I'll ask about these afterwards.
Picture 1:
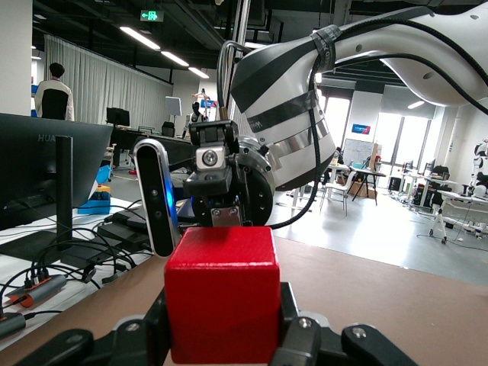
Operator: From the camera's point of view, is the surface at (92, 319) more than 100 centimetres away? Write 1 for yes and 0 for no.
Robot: 0
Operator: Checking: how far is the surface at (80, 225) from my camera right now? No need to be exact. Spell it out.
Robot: one hundred five centimetres
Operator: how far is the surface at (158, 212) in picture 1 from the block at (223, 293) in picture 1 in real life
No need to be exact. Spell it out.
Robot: twenty centimetres
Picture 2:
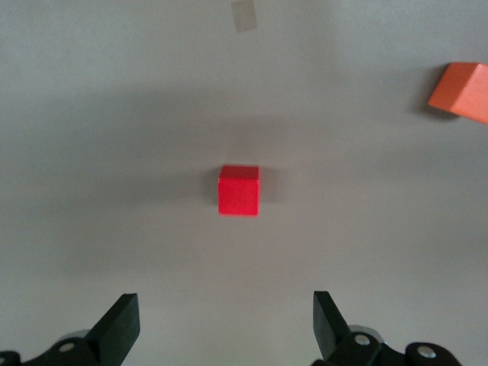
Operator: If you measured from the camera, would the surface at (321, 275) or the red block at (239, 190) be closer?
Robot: the red block at (239, 190)
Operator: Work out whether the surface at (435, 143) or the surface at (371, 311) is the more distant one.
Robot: the surface at (371, 311)
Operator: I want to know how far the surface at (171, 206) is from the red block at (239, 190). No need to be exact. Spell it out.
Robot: twelve centimetres
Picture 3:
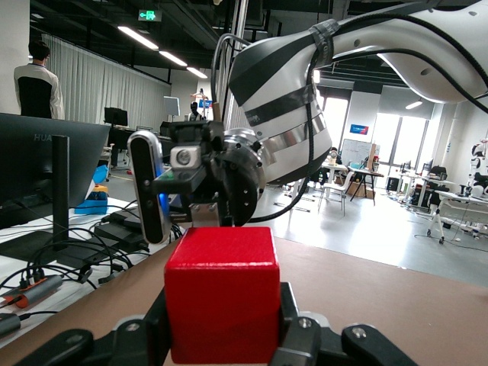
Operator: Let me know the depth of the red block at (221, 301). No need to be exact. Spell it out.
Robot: thirteen centimetres
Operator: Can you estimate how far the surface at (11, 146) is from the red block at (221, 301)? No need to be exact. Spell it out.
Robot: eighty-three centimetres
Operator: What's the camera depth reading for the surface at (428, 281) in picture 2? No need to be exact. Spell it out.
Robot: forty-five centimetres
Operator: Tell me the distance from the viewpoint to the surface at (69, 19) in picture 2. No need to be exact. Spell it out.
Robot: thirty-two centimetres
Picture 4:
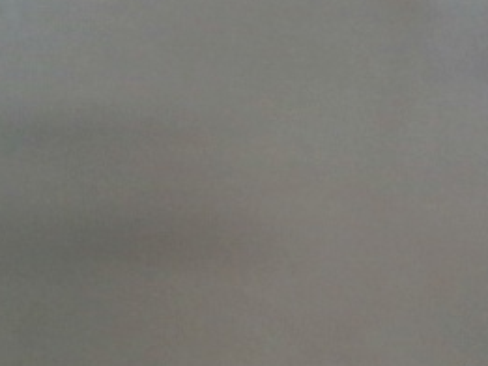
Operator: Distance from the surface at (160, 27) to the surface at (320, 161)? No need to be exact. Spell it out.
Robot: sixteen centimetres
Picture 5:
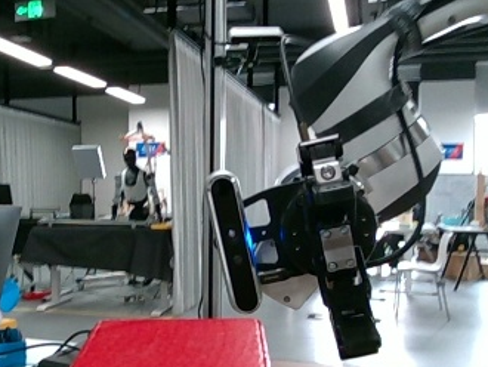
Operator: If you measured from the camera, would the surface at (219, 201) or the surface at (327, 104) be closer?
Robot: the surface at (219, 201)
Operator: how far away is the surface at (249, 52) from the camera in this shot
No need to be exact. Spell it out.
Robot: one hundred twenty-seven centimetres
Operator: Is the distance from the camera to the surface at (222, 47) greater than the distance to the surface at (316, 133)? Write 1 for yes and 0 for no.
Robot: 1
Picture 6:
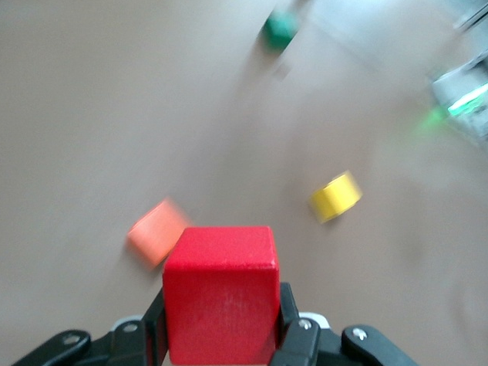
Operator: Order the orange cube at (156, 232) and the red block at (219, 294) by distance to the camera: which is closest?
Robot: the red block
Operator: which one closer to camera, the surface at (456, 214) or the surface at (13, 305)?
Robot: the surface at (13, 305)
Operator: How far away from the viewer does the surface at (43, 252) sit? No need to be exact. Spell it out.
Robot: thirty-three centimetres
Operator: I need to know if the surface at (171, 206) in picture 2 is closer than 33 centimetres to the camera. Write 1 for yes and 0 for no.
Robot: 0
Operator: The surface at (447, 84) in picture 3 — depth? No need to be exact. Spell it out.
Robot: thirty-four centimetres
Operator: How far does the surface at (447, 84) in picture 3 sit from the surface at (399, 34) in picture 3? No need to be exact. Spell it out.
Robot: eight centimetres
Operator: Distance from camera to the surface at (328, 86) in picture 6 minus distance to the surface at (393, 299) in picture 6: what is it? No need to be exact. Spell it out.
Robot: sixteen centimetres
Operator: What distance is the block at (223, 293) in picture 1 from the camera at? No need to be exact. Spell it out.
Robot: thirteen centimetres
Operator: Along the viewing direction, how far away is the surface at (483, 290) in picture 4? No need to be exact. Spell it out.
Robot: fifty-eight centimetres
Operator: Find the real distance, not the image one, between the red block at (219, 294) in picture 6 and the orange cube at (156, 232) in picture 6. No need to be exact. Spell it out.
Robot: twenty-three centimetres
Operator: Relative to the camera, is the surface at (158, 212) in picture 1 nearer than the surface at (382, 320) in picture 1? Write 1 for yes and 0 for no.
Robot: 1
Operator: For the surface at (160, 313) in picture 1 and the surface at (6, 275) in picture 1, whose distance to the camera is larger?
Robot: the surface at (6, 275) in picture 1
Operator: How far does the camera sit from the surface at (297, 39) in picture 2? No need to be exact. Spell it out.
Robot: thirty-two centimetres
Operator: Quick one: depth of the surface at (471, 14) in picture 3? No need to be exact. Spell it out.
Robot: thirty-three centimetres
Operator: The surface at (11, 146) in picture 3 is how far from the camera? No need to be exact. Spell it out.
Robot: seventy-two centimetres
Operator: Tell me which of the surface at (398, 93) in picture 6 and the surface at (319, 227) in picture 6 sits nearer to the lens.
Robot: the surface at (319, 227) in picture 6
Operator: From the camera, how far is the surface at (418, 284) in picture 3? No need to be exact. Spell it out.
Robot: one hundred three centimetres
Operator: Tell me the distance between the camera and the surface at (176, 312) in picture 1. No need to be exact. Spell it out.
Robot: thirteen centimetres
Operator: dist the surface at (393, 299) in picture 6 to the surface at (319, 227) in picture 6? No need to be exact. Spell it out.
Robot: nineteen centimetres
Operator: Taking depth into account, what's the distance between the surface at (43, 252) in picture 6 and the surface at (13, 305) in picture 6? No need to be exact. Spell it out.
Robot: six centimetres
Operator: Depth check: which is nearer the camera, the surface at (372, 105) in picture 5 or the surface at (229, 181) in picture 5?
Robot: the surface at (229, 181) in picture 5
